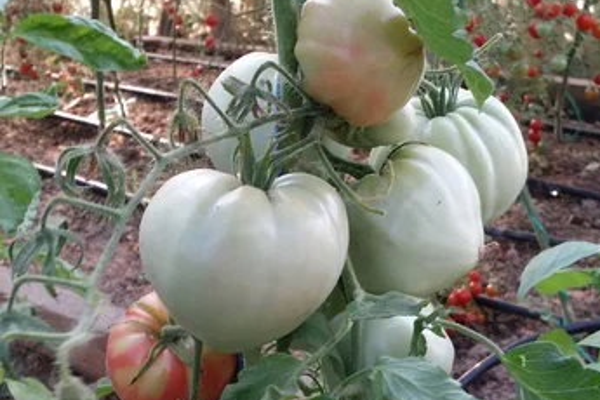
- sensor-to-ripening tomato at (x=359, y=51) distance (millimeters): 751
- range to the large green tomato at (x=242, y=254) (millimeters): 735
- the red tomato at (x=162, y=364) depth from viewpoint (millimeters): 901
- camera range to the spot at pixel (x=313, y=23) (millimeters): 759
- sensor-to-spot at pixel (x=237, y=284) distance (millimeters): 738
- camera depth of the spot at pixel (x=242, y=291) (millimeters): 740
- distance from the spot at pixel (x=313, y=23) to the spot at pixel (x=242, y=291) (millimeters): 133
